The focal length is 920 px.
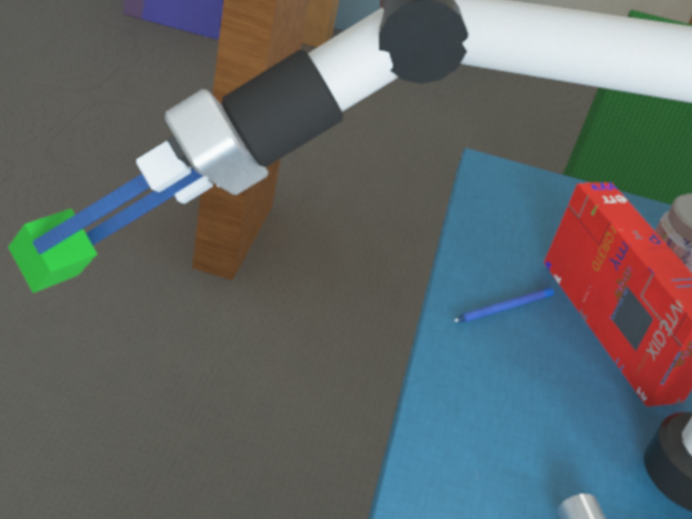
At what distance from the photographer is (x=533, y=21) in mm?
533

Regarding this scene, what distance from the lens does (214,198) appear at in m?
2.03

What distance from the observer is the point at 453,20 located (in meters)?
0.54

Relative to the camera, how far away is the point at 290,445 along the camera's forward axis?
5.953 ft

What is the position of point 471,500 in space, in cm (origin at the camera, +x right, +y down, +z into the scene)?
(8.3, 16.0, 62.3)

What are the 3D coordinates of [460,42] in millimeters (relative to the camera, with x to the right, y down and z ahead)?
(67, -128, 546)

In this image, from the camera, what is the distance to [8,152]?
238.1cm

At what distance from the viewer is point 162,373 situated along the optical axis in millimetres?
1891

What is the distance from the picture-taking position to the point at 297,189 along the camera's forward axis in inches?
98.60

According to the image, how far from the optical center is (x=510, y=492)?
63.6 centimetres

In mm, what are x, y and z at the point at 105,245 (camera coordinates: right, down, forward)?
(-575, -35, 2169)

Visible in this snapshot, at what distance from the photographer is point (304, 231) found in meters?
2.37
